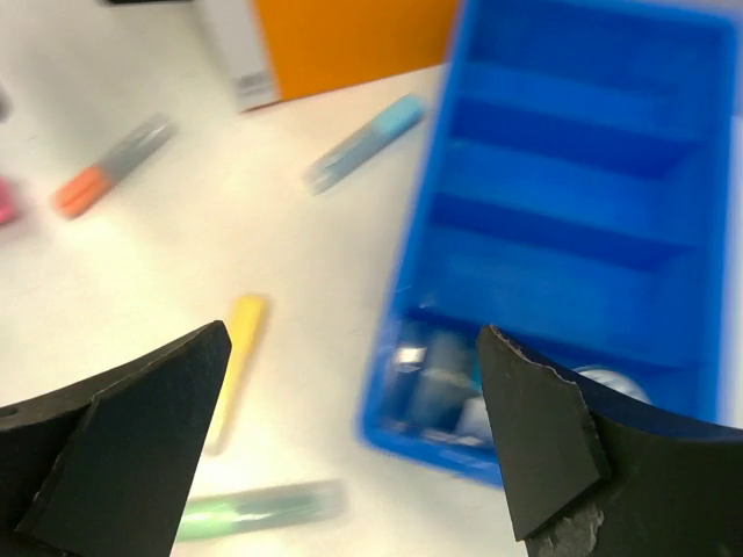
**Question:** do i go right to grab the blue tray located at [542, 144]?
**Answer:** Yes.

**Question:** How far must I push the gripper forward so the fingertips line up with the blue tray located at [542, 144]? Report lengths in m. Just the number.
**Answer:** 0.242

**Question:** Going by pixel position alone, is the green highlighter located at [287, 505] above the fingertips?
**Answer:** No.

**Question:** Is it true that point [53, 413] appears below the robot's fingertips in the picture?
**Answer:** Yes.

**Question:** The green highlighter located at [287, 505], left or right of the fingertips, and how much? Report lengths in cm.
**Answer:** left: 5.2

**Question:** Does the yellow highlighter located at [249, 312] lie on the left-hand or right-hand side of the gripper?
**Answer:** left

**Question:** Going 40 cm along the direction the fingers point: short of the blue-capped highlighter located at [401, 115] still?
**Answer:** No.

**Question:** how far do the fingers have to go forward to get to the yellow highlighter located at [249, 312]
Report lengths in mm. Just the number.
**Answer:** 118

